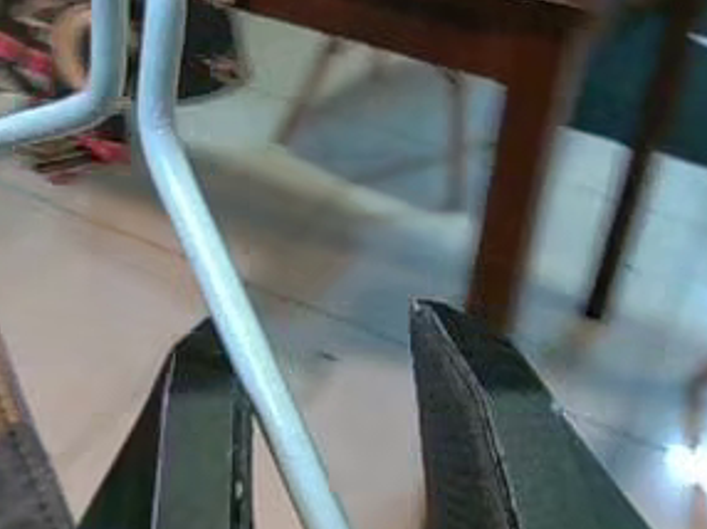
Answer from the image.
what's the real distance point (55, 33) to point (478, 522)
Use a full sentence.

The 3D distance between point (55, 33) and point (478, 522) comes to 30.9 inches.

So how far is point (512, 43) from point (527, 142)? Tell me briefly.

Straight-line distance, point (512, 43) to point (527, 142): 2.8 inches.

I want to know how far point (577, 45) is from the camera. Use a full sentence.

Measured from the camera, point (577, 45) is 26.3 inches away.

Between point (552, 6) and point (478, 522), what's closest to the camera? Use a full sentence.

Out of point (552, 6) and point (478, 522), closest to the camera is point (478, 522).

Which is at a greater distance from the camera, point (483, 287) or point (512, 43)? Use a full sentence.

Comparing point (512, 43) and point (483, 287), the more distant object is point (483, 287).

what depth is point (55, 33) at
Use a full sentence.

Relative to the camera, point (55, 33) sits at a depth of 31.2 inches.

